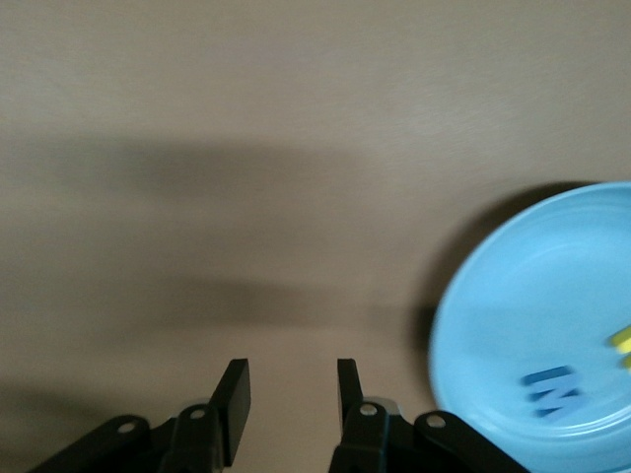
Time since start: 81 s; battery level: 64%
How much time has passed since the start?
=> 81 seconds have passed since the start.
How far back from the lens is the blue plate at (492, 325), in inches? Leave out the unit.
=> 9.7
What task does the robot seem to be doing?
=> Moving letters onto or off a plate
i need the depth for the spot at (232, 134)
Answer in inches. Leave out the unit.
=> 8.7
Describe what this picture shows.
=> An open black gripper is above a plain beige surface, next to a blue plate holding a blue letter and part of a yellow object.
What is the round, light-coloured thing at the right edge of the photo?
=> It is a blue plate, partly cut off by the edge of the photo.
Between the blue plate at (492, 325) and the spot at (291, 321), what's the distance, in inches? Leave out the unit.
=> 5.1
